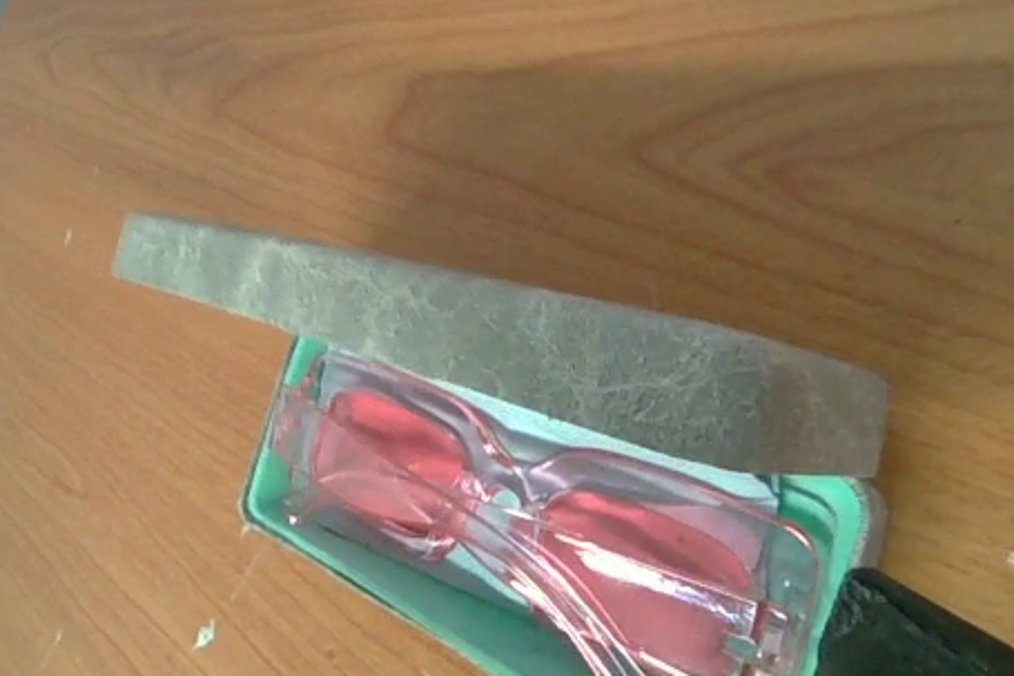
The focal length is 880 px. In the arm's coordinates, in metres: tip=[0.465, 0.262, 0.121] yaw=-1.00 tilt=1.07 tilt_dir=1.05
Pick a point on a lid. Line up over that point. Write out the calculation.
Lid: at (671, 384)
Where the gripper would land: (735, 623)
Offset right in the image ≈ 0.024 m, ignoring height (the point only appears left of the landing spot because of the viewpoint)
Offset up in the image ≈ 0.025 m
Image right, in the arm's axes = (cos(yaw), sin(yaw)) = (cos(-1.00), sin(-1.00)) = (0.540, -0.841)
Image up, in the arm's axes = (-sin(yaw), cos(yaw)) = (0.841, 0.540)
Move = offset right × image right + offset up × image up = 0.024 × (0.540, -0.841) + 0.025 × (0.841, 0.540) = (0.034, -0.007) m
New position = tip + move = (0.465, 0.262) + (0.034, -0.007) = (0.499, 0.255) m
Distance to move = √(0.034² + (-0.007)²) = 0.035 m
Lined up already (within 0.02 m)? 0.035 ≥ 0.02, so no
